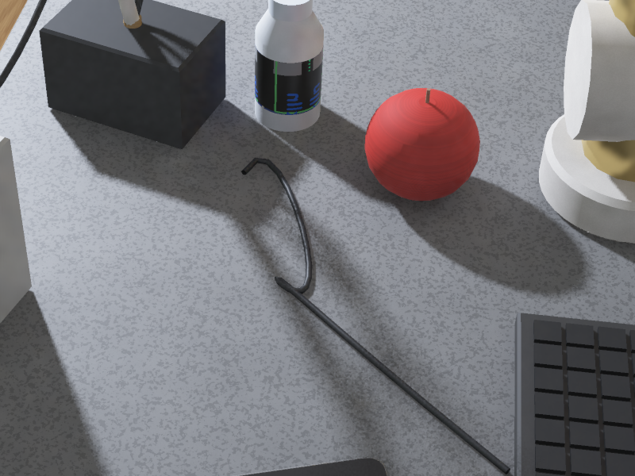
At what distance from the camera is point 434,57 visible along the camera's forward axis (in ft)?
3.369

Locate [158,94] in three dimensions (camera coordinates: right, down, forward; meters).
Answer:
(-0.107, -0.097, 0.907)

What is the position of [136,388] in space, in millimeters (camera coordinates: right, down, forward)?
(-104, 86, 773)

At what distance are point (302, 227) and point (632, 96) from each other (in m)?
0.223

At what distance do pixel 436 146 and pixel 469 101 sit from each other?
14.3 cm

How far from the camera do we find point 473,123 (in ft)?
2.877

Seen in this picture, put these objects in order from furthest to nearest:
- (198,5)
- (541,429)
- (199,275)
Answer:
(198,5) > (199,275) > (541,429)

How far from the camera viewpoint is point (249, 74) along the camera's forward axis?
100.2 cm

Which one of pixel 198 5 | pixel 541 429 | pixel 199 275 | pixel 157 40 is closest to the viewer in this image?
pixel 541 429

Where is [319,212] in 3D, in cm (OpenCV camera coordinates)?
(0.1, -1.7, 89.1)

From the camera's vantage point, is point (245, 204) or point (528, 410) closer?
point (528, 410)

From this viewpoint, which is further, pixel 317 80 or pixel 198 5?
pixel 198 5

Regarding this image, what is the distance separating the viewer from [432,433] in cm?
75.7

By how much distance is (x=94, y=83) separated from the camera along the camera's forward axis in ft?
3.037

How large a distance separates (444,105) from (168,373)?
0.251 m

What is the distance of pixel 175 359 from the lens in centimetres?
79.0

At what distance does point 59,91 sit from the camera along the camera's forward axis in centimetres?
94.5

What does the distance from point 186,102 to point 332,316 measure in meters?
0.193

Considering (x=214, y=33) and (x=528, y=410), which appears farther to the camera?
(x=214, y=33)

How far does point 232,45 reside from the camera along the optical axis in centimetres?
102.8

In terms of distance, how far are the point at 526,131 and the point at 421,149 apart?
0.139 meters

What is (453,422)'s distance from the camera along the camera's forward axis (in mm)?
759

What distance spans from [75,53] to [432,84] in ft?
0.867
